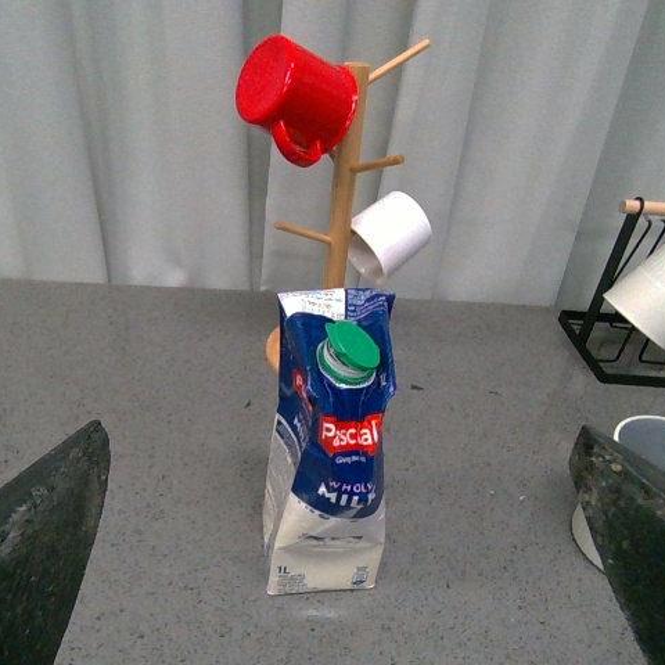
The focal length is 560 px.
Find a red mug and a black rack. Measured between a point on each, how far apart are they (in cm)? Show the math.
Red mug: at (299, 96), depth ≈ 40.0 cm
Black rack: at (619, 353), depth ≈ 60.6 cm
Gap across the image ≈ 40.6 cm
Depth gap = 60.6 - 40.0 = 20.6 cm
Total distance = sqrt(gap across the image^2 + depth gap^2) = sqrt(40.6^2 + 20.6^2) = 45.5 cm
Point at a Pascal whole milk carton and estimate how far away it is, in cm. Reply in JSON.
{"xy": [323, 495], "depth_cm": 29.0}
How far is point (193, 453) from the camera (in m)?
0.474
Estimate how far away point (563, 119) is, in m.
0.594
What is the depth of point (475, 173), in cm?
64.0
